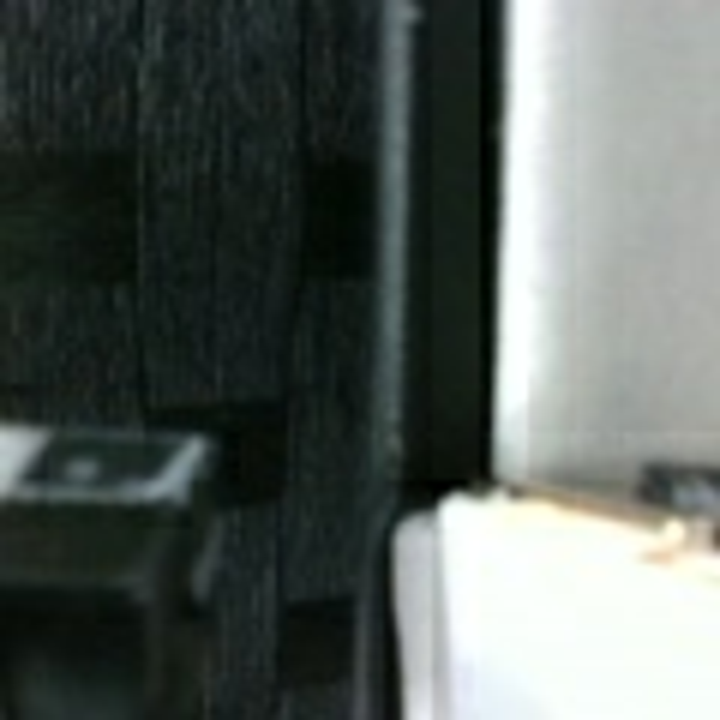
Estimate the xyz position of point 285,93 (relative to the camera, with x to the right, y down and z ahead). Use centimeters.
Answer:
(-2.3, -6.5, 20.2)

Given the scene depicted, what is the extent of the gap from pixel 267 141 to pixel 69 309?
0.057 m

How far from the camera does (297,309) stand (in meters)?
0.218

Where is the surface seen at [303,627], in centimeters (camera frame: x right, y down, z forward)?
(-2.4, 6.6, 25.2)

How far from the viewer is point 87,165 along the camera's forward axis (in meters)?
0.192

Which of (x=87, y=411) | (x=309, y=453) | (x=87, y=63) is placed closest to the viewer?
(x=87, y=63)

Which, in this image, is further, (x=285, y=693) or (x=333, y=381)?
(x=285, y=693)

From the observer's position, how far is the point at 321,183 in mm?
211

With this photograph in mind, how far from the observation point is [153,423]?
0.706 ft

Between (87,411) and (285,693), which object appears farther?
(285,693)

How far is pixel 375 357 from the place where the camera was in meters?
0.231

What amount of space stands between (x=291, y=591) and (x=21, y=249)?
0.368ft

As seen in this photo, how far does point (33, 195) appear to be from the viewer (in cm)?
19.1

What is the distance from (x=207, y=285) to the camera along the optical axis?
20.8 cm

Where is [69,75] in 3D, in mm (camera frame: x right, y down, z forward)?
(-65, -64, 187)

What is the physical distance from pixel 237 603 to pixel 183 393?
0.063 meters

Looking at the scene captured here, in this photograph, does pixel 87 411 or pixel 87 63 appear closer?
pixel 87 63

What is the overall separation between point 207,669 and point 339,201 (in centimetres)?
12.9

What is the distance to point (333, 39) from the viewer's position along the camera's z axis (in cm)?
20.2

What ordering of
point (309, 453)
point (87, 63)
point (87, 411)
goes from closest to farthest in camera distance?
1. point (87, 63)
2. point (87, 411)
3. point (309, 453)

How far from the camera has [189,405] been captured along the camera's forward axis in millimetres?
217

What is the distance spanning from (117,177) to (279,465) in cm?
8.0
